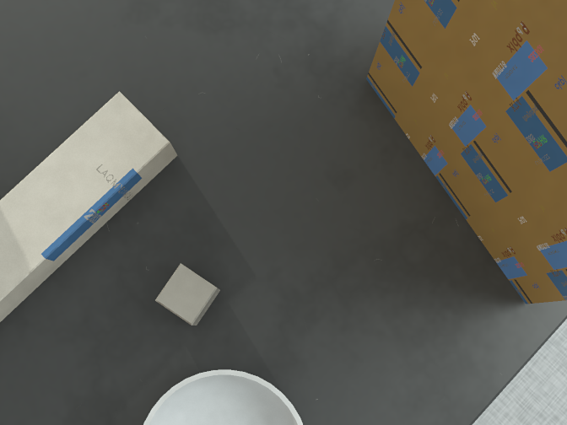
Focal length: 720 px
The surface at (562, 357) lies at a distance from the surface at (286, 193) of about 30 inches.
The distance from the camera to the box seen at (34, 229) is 17 inches.
Between the surface at (411, 65) and the surface at (286, 193), the one lying at greater depth is the surface at (286, 193).
The range from the camera to the surface at (238, 121) is 19 inches.
